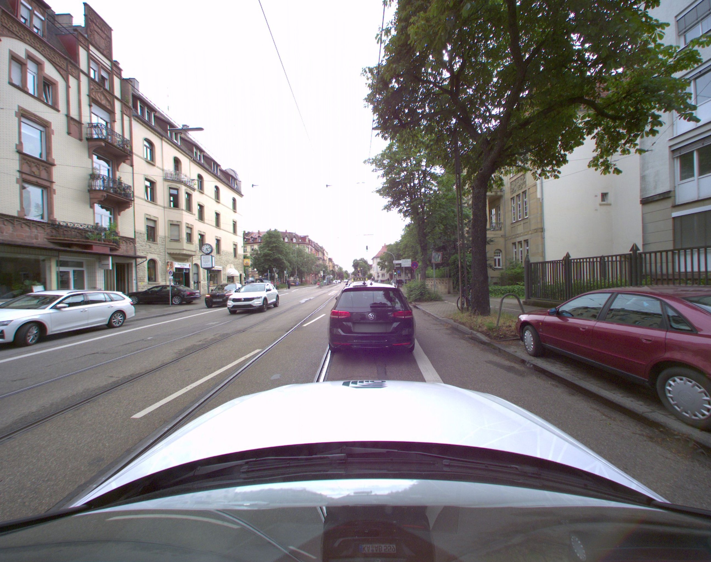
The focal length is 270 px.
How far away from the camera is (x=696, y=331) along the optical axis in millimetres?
2811

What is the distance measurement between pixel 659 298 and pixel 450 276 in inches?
880

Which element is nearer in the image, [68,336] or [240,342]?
[240,342]

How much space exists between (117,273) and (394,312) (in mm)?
25524

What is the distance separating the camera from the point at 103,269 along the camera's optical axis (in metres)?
18.3

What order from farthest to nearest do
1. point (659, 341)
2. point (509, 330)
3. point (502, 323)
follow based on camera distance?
1. point (502, 323)
2. point (509, 330)
3. point (659, 341)

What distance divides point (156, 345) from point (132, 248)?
65.9 feet

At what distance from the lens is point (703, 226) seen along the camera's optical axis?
10.9m

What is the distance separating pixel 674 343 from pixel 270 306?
47.7ft

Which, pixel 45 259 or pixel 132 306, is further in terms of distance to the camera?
pixel 45 259

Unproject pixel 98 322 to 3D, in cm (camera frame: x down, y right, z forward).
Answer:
(150, -936, 950)

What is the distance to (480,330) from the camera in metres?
7.53

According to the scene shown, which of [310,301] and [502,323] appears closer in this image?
[502,323]

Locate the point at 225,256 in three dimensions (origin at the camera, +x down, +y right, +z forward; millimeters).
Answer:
(-3109, -18640, 36850)

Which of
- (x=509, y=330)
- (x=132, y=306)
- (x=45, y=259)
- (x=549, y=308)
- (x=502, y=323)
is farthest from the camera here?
(x=45, y=259)

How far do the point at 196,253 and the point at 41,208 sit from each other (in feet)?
42.5

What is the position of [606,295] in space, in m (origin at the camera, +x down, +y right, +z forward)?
(0.23, 3.60, 3.89)

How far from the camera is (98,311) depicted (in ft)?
31.1

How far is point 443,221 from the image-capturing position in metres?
19.7

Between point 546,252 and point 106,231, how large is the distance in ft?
104

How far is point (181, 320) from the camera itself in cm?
1176

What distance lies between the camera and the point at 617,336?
352 centimetres

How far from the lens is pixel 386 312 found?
189 inches
